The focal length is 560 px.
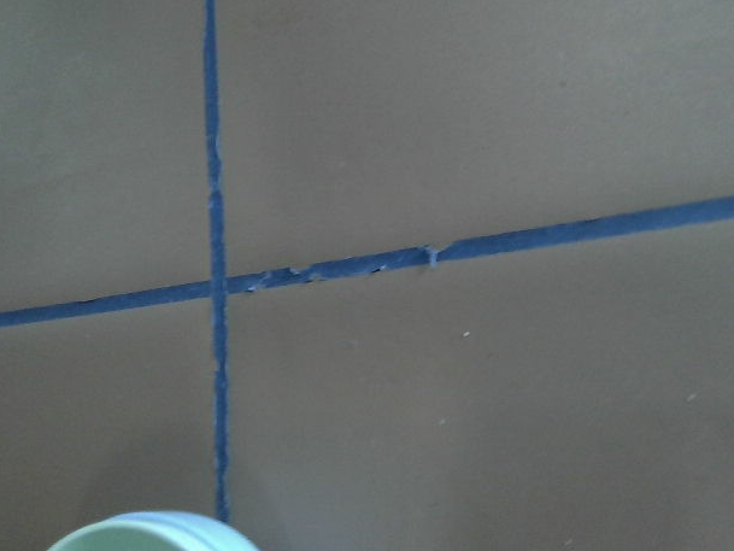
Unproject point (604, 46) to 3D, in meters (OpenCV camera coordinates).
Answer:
(0.120, -0.116, 0.277)

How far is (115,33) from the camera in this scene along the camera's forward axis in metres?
0.39

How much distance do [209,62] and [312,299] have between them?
17.1 cm

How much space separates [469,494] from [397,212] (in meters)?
0.15

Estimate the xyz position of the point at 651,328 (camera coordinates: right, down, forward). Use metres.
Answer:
(0.131, 0.024, 0.254)

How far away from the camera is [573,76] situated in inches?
11.04

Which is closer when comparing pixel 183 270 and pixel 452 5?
pixel 452 5

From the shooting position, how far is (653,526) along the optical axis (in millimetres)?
243

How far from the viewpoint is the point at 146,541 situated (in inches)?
10.91

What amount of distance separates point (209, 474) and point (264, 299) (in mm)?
103

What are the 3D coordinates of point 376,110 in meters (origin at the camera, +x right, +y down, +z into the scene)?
(0.005, -0.093, 0.314)

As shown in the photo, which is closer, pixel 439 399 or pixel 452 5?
pixel 439 399

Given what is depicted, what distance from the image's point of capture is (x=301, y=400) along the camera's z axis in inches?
11.97

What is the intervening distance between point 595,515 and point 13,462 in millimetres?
350

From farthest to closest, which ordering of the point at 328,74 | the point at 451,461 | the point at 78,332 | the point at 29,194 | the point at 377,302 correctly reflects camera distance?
the point at 29,194
the point at 78,332
the point at 328,74
the point at 377,302
the point at 451,461

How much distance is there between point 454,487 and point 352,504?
0.06 meters

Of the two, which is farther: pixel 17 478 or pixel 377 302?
pixel 17 478

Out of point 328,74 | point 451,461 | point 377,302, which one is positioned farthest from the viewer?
point 328,74

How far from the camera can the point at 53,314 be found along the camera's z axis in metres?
0.37

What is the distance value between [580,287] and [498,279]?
0.04 metres

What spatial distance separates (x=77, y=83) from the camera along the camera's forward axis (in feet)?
1.28

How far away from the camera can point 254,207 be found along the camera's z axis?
330 millimetres

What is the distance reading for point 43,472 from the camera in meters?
0.35
